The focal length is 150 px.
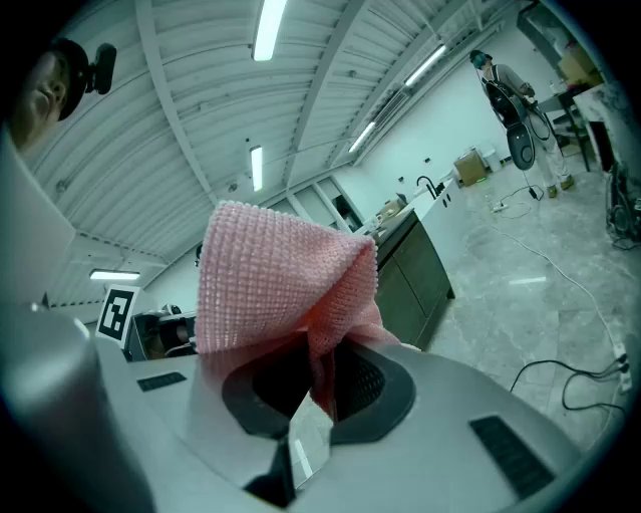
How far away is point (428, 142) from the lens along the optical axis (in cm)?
294.1

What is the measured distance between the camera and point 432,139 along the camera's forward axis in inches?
110.13

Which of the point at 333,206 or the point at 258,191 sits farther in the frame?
the point at 333,206

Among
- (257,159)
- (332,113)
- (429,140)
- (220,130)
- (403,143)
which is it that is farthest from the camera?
(403,143)

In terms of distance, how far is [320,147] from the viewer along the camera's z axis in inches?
130.97

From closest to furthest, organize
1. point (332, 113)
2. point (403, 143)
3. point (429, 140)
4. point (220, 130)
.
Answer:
point (220, 130) → point (332, 113) → point (429, 140) → point (403, 143)

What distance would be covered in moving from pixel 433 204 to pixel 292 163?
2981 millimetres

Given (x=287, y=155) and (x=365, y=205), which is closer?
(x=287, y=155)

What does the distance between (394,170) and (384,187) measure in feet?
2.389

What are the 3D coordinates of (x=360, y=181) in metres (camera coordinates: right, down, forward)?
(1.371, -2.578, 4.735)

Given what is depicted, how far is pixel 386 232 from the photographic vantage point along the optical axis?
2.532 ft

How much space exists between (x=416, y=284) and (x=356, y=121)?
13.445ft

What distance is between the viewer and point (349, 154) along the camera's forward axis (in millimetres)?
4335

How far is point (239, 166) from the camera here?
2.254 m

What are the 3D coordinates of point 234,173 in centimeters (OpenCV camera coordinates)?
(-157.7, -150.7, 231.7)

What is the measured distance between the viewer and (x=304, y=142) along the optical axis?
2.801m

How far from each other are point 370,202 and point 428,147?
8.052 feet

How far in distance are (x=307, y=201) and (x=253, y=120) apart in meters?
2.810

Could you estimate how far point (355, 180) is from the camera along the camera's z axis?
467.4 centimetres

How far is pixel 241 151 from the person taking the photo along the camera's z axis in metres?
1.975

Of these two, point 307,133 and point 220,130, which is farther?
point 307,133

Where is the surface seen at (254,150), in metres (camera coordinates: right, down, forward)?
(-0.942, -1.497, 1.763)

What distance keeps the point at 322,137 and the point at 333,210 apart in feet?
6.752
